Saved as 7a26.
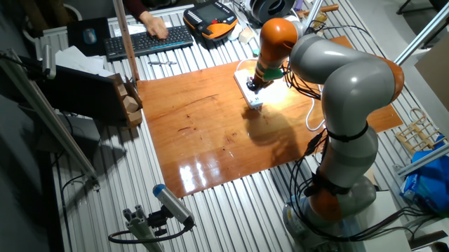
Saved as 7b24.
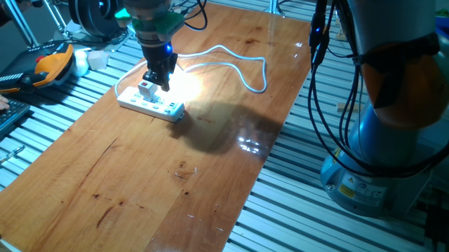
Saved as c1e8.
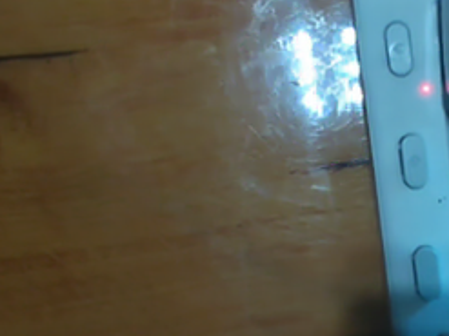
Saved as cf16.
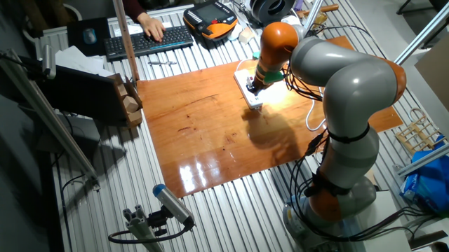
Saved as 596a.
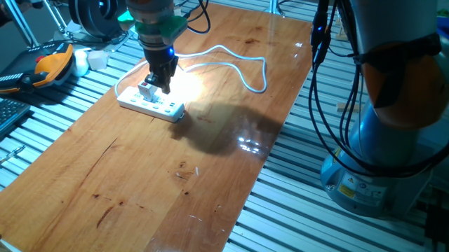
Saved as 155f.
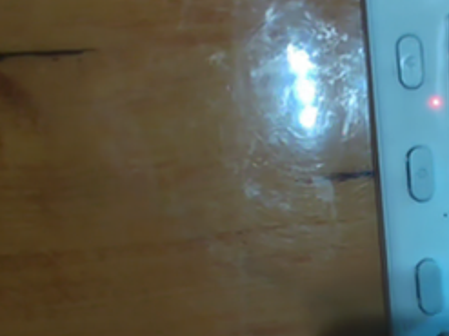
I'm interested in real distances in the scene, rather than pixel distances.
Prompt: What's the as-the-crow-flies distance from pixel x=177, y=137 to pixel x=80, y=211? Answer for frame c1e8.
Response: Estimated: 5.0 centimetres.

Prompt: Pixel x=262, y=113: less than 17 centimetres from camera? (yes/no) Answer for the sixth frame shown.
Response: No.

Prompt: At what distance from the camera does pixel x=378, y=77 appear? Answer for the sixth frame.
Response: 30.4 centimetres, roughly.

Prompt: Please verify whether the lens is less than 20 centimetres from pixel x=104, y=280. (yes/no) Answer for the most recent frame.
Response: No.

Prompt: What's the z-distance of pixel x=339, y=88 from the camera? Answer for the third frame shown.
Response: It's roughly 33.4 centimetres from the lens.

